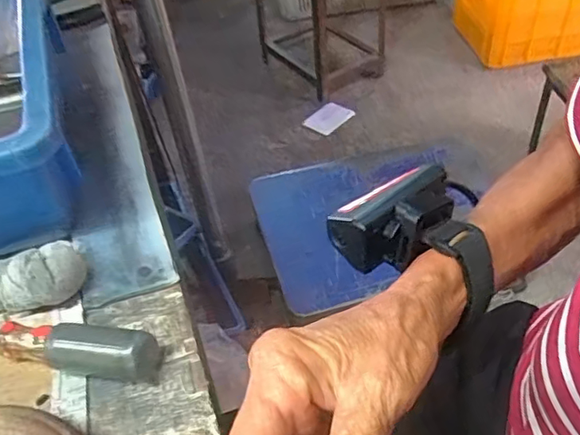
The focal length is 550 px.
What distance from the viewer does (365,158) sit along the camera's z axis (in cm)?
122.3

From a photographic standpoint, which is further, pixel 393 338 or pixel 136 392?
pixel 136 392

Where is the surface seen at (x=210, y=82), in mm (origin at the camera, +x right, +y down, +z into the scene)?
(-212, -370, 1681)

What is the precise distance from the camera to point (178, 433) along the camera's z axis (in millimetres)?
255

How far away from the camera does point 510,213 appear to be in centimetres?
29.4

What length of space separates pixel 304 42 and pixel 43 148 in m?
1.658

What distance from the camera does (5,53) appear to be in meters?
0.478

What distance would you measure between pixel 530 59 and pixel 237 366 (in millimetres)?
1405

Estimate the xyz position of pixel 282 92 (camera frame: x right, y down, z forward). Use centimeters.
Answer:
(-1.0, -35.0, 167.6)

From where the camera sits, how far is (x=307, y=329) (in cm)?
20.9

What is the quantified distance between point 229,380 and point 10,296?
0.404 meters

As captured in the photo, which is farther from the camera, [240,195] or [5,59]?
[240,195]

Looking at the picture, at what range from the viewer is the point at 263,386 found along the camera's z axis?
0.190 metres

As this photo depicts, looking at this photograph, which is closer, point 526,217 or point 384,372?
point 384,372

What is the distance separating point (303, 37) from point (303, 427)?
5.941 ft

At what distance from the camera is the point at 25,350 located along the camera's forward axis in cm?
28.5

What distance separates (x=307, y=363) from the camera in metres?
0.197

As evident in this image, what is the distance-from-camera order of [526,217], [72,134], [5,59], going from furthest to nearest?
[5,59] > [72,134] > [526,217]

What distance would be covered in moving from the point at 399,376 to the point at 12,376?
0.204 m

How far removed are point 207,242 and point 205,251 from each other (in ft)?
0.056

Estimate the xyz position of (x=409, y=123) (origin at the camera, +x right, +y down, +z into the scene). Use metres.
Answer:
(0.337, -0.250, 1.539)

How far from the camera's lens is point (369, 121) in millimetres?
1581

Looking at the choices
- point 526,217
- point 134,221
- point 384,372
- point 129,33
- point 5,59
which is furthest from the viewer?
point 129,33
